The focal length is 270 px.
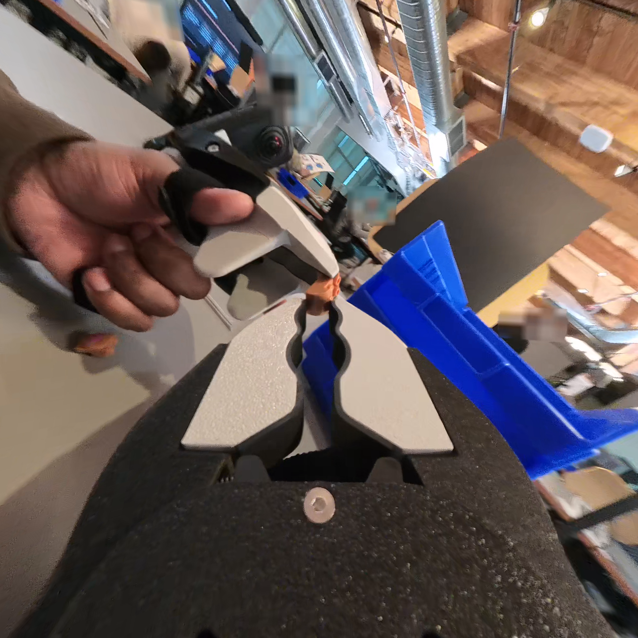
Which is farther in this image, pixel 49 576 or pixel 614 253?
pixel 614 253

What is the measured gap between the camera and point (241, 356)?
0.294 feet

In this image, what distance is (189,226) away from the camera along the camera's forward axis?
137 mm

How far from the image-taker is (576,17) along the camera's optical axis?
235.0 centimetres

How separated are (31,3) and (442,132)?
419.5 centimetres

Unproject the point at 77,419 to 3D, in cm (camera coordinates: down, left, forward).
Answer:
(5.5, 13.1, 14.5)

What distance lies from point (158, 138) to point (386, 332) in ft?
0.691

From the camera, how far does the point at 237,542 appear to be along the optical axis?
4.5 centimetres

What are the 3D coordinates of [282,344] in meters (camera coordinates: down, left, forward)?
(0.009, 0.013, 0.095)

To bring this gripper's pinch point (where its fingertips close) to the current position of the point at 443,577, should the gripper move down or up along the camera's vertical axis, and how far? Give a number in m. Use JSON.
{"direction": "down", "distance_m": 0.049}

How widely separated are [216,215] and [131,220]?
62 mm

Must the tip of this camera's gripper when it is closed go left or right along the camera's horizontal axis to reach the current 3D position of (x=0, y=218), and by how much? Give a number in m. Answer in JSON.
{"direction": "left", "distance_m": 0.166}

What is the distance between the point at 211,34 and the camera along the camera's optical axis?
4.543 meters

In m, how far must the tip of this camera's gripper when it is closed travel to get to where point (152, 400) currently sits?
0.134

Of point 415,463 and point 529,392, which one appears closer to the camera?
point 415,463

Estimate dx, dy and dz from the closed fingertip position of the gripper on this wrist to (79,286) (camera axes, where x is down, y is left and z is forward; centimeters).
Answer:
(-1.0, 13.9, 1.2)

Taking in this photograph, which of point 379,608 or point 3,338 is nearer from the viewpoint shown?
point 379,608

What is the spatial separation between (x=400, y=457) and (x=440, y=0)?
394.2 cm

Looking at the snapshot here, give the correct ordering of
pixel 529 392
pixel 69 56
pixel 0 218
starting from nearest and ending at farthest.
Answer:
pixel 0 218 < pixel 529 392 < pixel 69 56

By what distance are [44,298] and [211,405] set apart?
0.187 meters

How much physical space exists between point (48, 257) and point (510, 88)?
439.6 cm

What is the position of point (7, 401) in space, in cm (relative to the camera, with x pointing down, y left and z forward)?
(4.0, 15.2, 13.1)

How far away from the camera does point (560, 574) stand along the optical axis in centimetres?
4.6

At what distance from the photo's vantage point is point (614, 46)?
2296 millimetres

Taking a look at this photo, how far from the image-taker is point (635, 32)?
2121mm

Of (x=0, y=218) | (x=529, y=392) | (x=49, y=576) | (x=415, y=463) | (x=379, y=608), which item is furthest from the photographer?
(x=529, y=392)

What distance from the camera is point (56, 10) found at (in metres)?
1.083
